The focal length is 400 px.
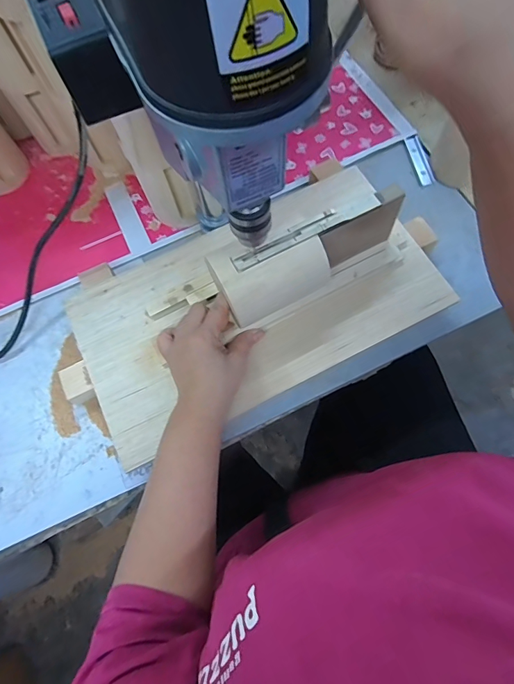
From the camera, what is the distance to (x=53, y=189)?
54.8 cm

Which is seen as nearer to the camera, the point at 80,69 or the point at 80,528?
the point at 80,69

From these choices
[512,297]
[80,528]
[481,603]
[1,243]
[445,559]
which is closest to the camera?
[481,603]

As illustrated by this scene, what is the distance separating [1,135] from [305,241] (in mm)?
438

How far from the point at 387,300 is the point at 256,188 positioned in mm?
232

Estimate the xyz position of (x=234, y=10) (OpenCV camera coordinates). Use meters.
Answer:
(-0.008, -0.116, 0.138)

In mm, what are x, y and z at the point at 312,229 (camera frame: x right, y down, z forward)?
(51, -103, 361)

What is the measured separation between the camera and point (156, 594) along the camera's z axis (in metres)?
0.27

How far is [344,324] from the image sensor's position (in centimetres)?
42.1

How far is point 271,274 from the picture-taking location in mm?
353

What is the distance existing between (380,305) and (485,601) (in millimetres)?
303

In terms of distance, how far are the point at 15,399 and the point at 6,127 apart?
1.247 ft

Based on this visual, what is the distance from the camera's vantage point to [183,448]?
33.4 centimetres

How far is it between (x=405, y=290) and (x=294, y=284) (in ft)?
0.48

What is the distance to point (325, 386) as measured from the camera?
436 millimetres

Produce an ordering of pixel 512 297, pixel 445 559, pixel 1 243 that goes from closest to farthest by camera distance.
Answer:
pixel 445 559, pixel 512 297, pixel 1 243

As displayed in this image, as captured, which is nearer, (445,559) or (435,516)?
(445,559)

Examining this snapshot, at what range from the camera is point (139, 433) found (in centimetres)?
39.7

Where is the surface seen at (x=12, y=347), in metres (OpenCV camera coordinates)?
(-0.290, 0.006, 0.467)

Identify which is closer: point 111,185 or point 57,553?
point 111,185

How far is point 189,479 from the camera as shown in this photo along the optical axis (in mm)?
322

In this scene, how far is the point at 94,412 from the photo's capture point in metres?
0.44
